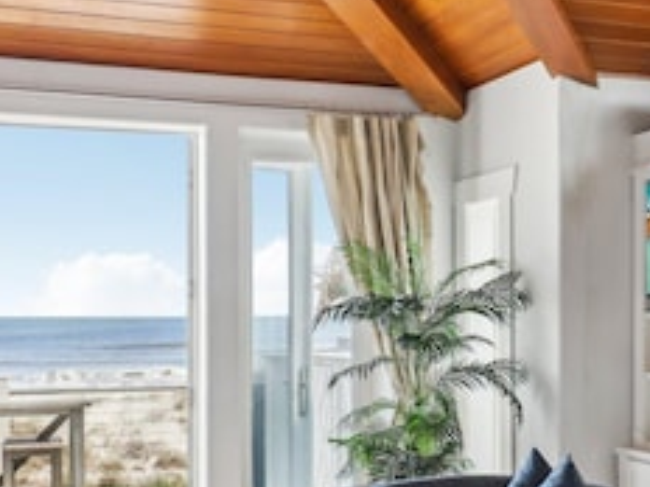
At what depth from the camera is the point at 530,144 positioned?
17.4 feet

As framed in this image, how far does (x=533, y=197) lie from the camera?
17.3 ft

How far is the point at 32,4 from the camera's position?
205 inches

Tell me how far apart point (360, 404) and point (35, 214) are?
24.9ft

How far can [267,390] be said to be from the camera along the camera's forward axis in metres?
6.08

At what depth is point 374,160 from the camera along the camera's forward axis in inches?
232

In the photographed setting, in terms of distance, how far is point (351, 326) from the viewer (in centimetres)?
613

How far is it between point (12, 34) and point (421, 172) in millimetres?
2112

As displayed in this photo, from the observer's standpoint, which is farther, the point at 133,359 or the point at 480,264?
the point at 133,359

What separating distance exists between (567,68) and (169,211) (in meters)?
8.48

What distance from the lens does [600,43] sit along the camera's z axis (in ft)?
16.2

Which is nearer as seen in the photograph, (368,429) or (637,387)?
(637,387)

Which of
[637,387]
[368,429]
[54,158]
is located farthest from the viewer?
[54,158]

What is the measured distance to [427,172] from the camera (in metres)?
6.07

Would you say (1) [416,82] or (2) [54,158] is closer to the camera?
(1) [416,82]

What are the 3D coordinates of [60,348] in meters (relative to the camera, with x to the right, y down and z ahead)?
(-3.06, 1.24, 13.41)

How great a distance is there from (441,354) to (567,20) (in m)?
1.69

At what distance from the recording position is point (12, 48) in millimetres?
5494

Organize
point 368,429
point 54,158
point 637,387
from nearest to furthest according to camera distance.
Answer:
point 637,387, point 368,429, point 54,158

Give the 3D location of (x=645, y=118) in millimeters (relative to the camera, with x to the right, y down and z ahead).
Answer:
(1483, -574, 5158)

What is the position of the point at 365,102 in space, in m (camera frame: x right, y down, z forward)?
(0.22, -0.74, 6.04)

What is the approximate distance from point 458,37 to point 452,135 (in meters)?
0.79

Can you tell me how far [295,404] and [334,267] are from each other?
2.54 ft
